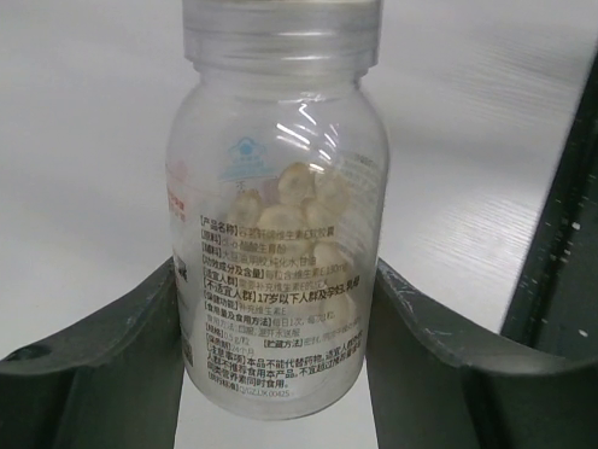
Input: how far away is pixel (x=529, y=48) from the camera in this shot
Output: 45.9 cm
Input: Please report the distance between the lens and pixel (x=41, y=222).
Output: 48.5 cm
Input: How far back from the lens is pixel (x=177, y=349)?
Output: 12.3 cm
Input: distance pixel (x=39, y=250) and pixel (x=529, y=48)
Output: 53.5 cm
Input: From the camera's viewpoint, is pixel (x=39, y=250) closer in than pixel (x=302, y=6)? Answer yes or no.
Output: No
